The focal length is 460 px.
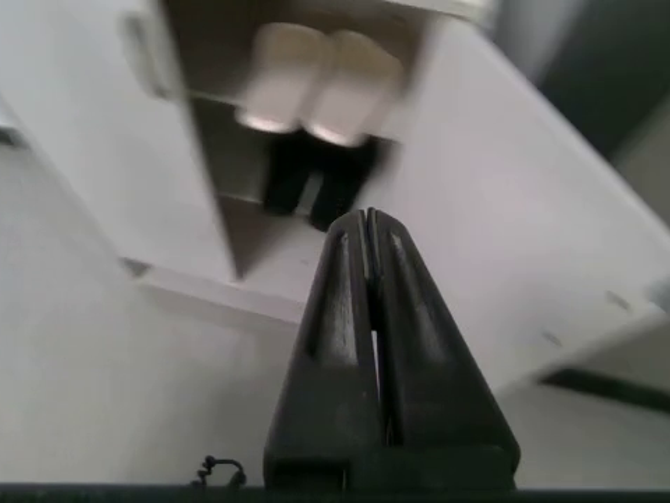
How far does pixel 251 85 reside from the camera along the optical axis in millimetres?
614

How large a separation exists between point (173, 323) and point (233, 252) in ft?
0.822

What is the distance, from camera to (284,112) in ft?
1.980

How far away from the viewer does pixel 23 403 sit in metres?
1.033

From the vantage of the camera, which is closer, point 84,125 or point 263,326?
point 84,125

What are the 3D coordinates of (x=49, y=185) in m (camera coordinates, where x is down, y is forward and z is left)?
(-0.183, 1.253, 0.786)

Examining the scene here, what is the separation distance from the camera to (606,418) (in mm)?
1048

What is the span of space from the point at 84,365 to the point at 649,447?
130.1 cm

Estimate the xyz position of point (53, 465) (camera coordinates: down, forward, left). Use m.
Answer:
(0.465, 0.988, 0.610)

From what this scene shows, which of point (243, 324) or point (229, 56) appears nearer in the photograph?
point (229, 56)

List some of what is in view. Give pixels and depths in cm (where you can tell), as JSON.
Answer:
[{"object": "open door", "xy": [519, 239]}, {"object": "black slippers", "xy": [314, 176], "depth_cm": 82.5}]

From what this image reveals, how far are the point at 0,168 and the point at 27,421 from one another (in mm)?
692

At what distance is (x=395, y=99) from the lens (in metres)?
0.611

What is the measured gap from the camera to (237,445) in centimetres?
101.1

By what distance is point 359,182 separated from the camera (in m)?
0.818

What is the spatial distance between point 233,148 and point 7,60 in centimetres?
43.9

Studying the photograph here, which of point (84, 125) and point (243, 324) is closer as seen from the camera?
point (84, 125)

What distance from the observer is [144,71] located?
17.36 inches
